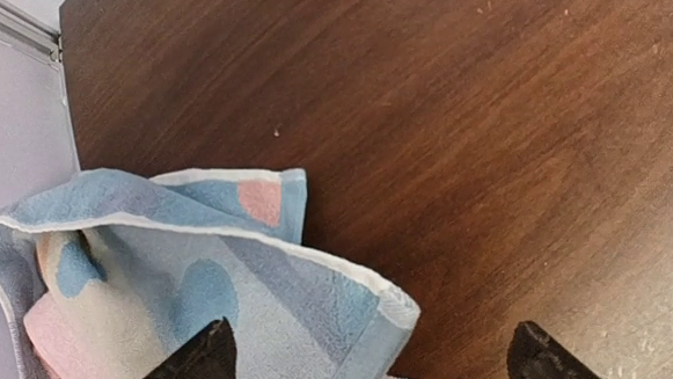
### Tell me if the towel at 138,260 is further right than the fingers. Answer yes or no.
no

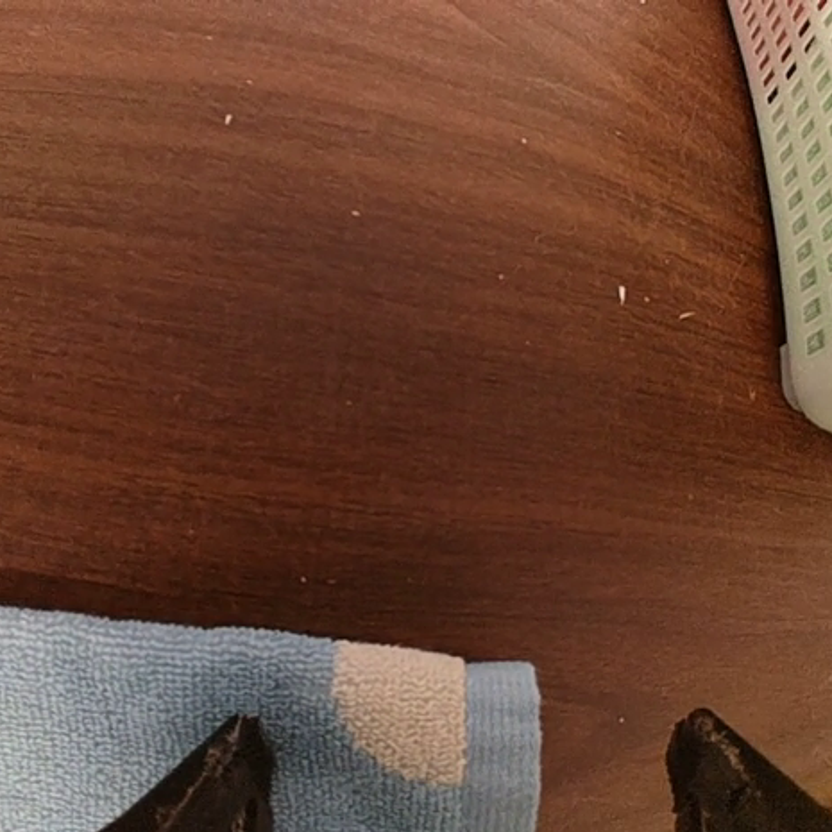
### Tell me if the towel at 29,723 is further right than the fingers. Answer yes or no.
no

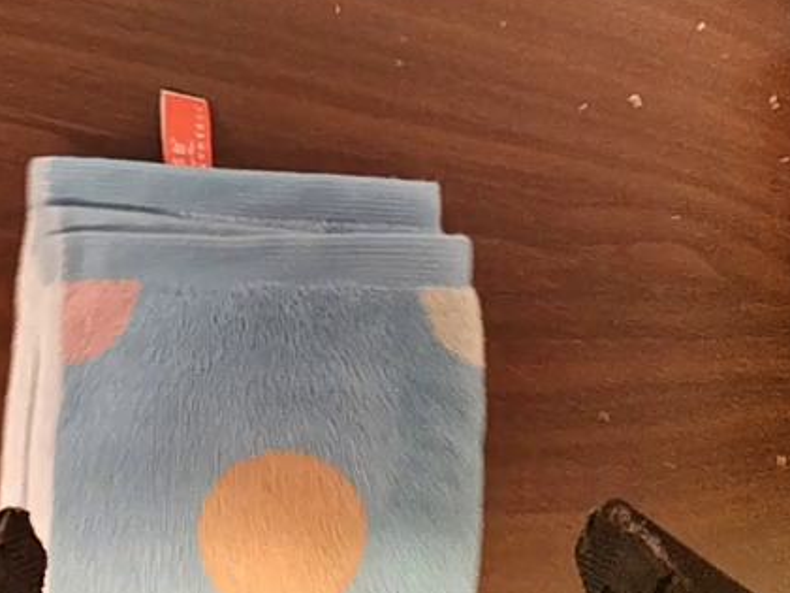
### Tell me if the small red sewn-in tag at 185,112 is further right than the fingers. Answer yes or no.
no

